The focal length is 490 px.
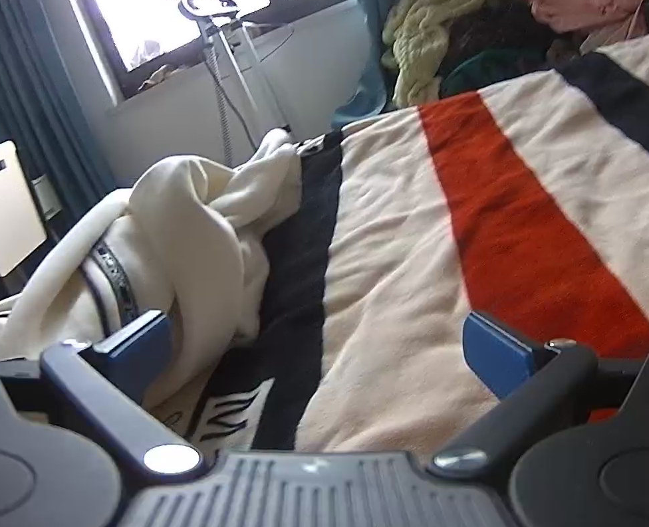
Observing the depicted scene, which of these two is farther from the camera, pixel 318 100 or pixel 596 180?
pixel 318 100

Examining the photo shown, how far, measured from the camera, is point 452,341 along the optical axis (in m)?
0.294

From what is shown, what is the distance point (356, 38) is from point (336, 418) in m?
1.618

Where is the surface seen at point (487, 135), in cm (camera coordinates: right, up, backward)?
(19.4, 14.7, -54.9)

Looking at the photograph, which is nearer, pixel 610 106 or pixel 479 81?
pixel 610 106

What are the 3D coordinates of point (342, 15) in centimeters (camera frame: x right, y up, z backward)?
(6.7, 87.9, -160.5)

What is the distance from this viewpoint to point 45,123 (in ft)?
5.736

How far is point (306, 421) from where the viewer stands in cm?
28.3

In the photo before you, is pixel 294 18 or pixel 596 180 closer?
pixel 596 180

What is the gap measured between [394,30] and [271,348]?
1.379 meters

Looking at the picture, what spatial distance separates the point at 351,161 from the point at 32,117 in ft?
5.487

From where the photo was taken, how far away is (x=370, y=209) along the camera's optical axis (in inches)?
20.68

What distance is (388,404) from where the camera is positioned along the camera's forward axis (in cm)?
26.8

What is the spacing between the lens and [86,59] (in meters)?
1.728

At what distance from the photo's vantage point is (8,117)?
1.749 metres

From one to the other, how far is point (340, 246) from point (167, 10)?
1.776 m

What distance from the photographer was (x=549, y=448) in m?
0.059

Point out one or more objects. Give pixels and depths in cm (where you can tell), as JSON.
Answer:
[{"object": "blanket", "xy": [576, 220], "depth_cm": 33.5}, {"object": "garment", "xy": [177, 247]}]
